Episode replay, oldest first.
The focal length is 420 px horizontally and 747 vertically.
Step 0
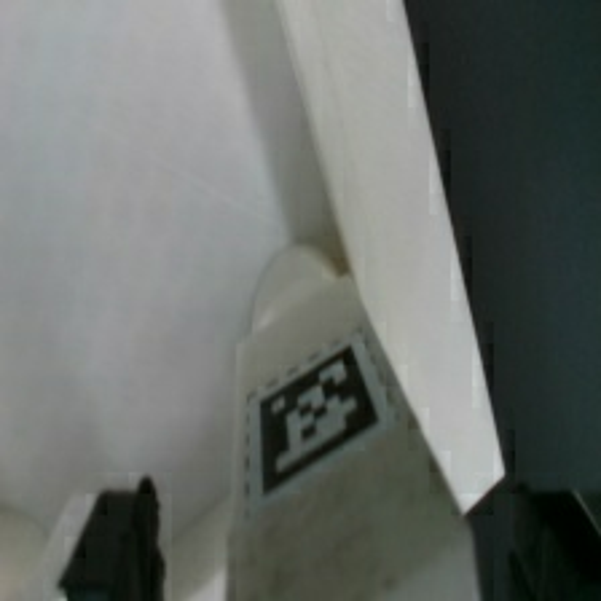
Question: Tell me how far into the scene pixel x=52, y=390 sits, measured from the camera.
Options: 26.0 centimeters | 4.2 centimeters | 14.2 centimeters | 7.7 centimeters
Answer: 14.2 centimeters

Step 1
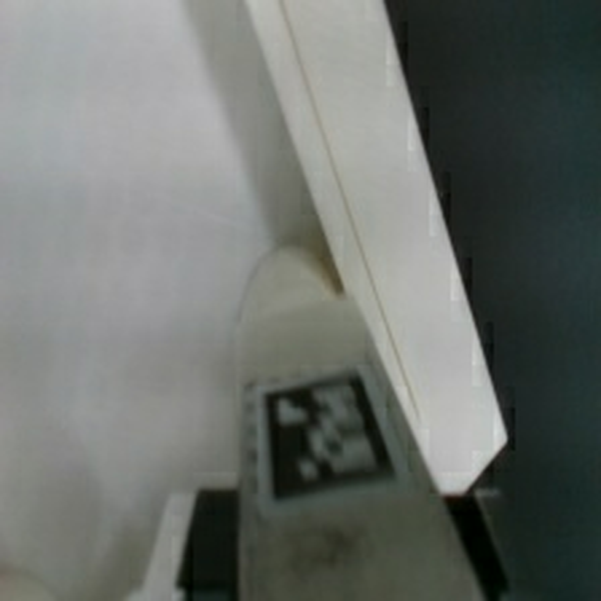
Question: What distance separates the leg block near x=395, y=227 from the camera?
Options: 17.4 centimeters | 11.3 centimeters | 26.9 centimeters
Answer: 11.3 centimeters

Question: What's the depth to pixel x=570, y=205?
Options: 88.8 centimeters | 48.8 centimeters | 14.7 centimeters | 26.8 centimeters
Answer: 14.7 centimeters

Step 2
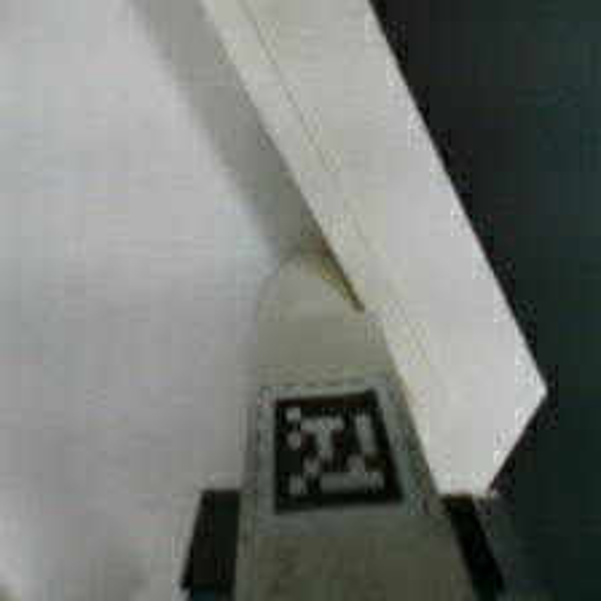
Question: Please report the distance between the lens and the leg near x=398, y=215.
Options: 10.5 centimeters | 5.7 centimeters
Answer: 10.5 centimeters

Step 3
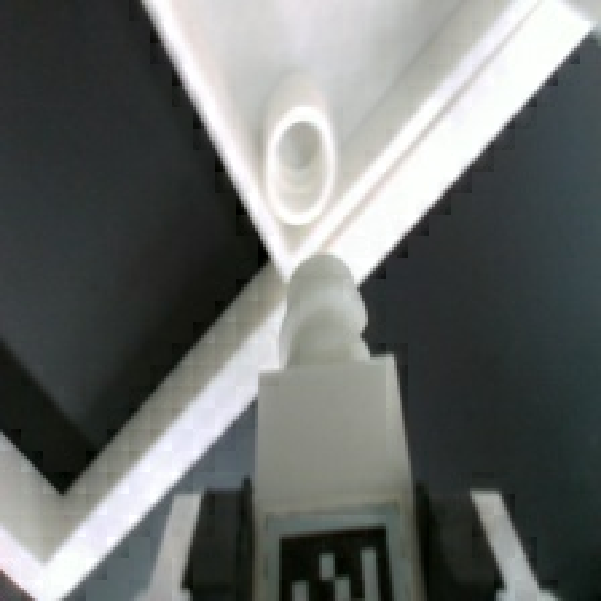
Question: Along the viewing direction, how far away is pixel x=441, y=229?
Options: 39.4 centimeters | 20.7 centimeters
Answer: 20.7 centimeters

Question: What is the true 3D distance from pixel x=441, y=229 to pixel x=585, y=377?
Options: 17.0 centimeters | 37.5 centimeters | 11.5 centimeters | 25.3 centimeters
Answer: 11.5 centimeters

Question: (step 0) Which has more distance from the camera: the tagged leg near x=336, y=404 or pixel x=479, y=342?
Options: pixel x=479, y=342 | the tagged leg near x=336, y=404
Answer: pixel x=479, y=342

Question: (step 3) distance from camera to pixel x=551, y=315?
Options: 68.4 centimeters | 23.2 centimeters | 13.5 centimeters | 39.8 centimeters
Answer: 23.2 centimeters

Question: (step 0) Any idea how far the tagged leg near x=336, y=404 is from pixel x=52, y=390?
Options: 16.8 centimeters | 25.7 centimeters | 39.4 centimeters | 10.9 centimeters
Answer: 10.9 centimeters

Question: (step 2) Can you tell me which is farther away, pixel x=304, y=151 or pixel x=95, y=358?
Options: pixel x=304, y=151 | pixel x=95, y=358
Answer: pixel x=95, y=358

